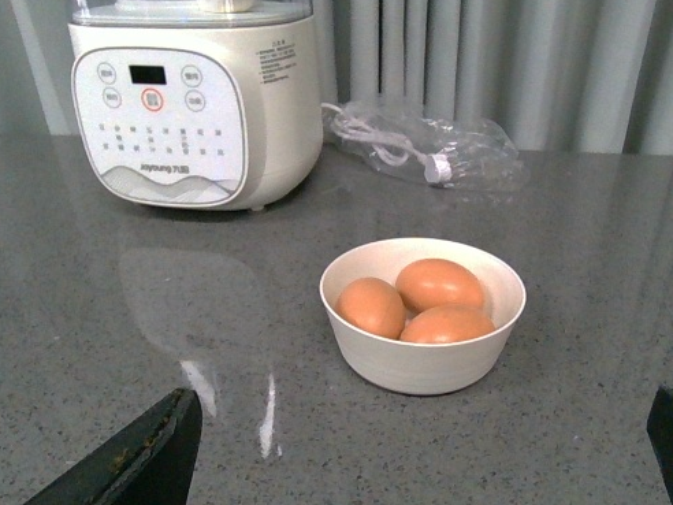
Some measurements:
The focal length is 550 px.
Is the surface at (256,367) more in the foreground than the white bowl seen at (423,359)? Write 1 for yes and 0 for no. 0
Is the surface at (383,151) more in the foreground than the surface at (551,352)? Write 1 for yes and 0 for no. 0
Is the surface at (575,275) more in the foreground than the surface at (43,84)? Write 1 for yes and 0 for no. 1
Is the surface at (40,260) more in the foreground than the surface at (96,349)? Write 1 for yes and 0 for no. 0
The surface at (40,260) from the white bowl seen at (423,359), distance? 34.4 centimeters.
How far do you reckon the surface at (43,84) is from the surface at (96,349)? 57.9 centimeters.
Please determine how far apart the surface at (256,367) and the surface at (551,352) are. 18.3 centimeters.
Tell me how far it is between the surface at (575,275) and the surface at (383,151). 29.4 centimeters.
